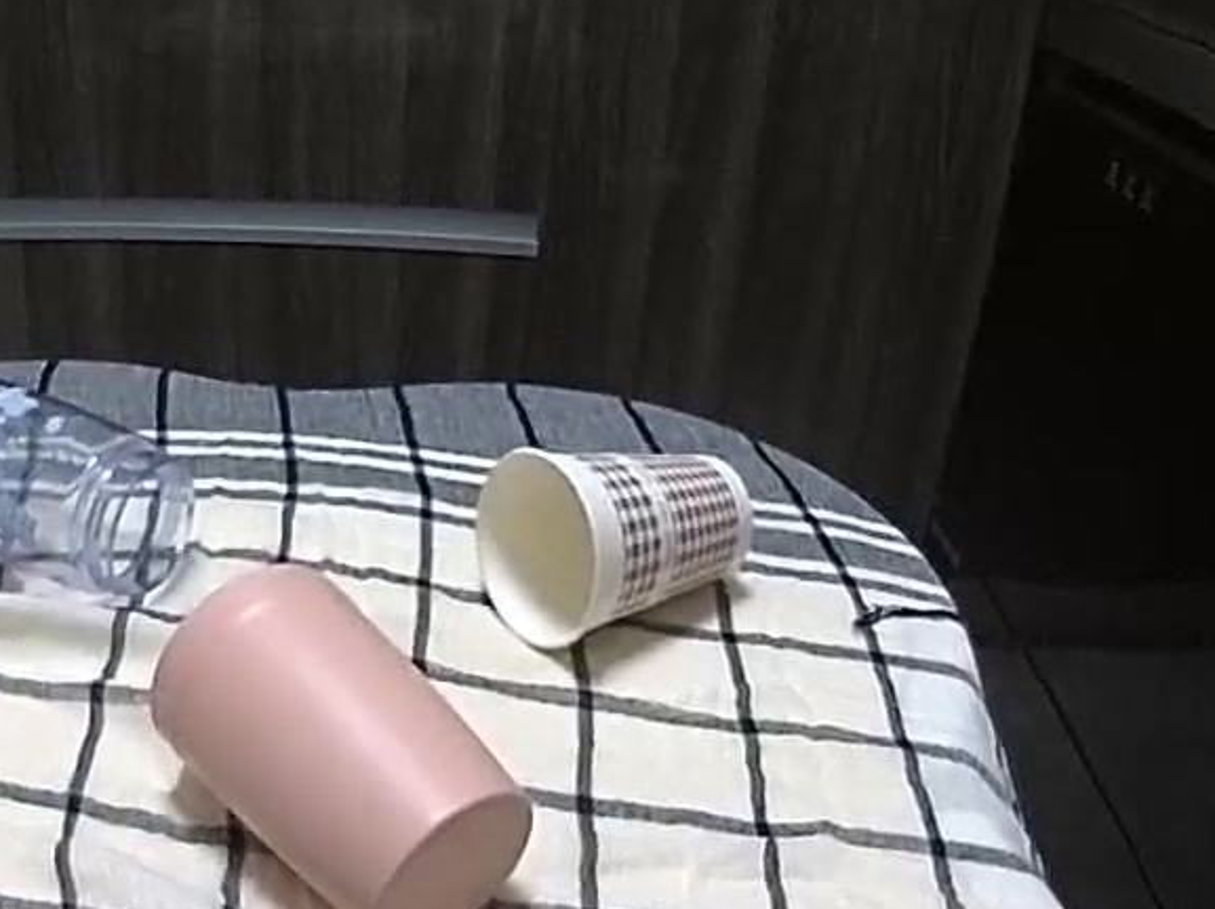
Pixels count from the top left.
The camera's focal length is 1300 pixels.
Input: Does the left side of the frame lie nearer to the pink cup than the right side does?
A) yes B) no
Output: A) yes
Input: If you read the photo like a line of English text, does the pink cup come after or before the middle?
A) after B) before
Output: B) before
